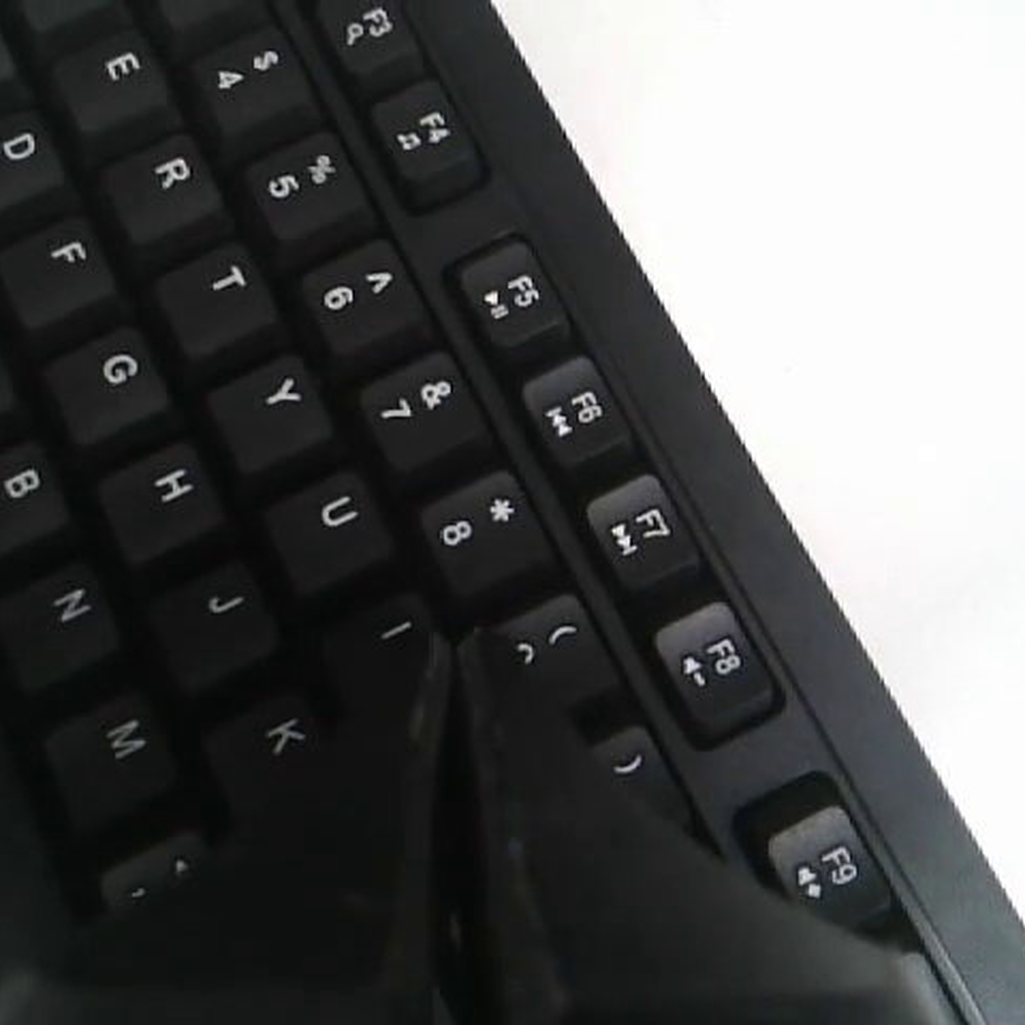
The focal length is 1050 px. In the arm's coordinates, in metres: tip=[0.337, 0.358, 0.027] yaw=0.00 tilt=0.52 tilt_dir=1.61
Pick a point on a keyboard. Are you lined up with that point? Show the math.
Keyboard: at (77, 321)
Spot straight below the gripper: (451, 748)
Error right in the image ≈ -0.055 m
Error up in the image ≈ 0.059 m
Image right, in the arm's axes = (cos(yaw), sin(yaw)) = (cos(0.00), sin(0.00)) = (1.000, 0.000)
Image up, in the arm's axes = (-sin(yaw), cos(yaw)) = (0.000, 1.000)
Move = error right × image right + error up × image up = -0.055 × (1.000, 0.000) + 0.059 × (0.000, 1.000) = (-0.055, 0.059) m
Target = tip + move = (0.337, 0.358) + (-0.055, 0.059) = (0.282, 0.417) m
Length of the move = √((-0.055)² + 0.059²) = 0.081 m
Lined up (within 0.02 m)? 0.081 ≥ 0.02, so no
